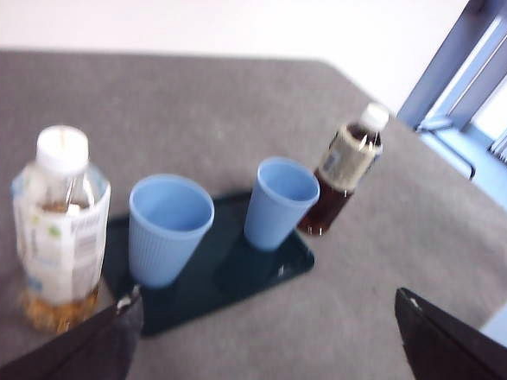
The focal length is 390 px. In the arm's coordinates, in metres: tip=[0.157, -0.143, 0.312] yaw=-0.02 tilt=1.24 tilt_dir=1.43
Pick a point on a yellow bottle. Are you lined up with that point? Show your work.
Yellow bottle: at (60, 228)
Spot straight below the gripper: below the picture
Gap right in the picture ≈ -0.112 m
Gap up in the picture ≈ 0.127 m
Picture right, in the arm's axes = (cos(yaw), sin(yaw)) = (cos(-0.02), sin(-0.02)) = (1.000, -0.020)
Picture up, in the arm's axes = (-sin(yaw), cos(yaw)) = (0.020, 1.000)
Move = gap right * picture right + gap up * picture up = -0.112 * (1.000, -0.020) + 0.127 * (0.020, 1.000) = (-0.109, 0.129) m
Goal = tip + move = (0.157, -0.143) + (-0.109, 0.129) = (0.048, -0.014) m
Length of the move = sqrt((-0.109)^2 + 0.129^2) = 0.169 m
Lined up (within 0.02 m)? 0.169 >= 0.02, so no
